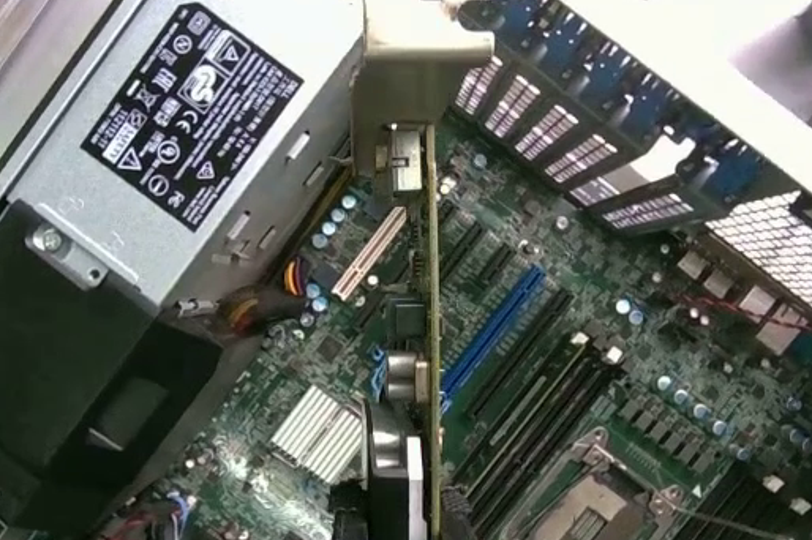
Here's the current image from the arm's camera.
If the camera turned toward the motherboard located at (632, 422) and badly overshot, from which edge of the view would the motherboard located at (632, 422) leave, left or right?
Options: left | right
left
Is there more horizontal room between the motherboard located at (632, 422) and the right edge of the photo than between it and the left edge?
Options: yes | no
no
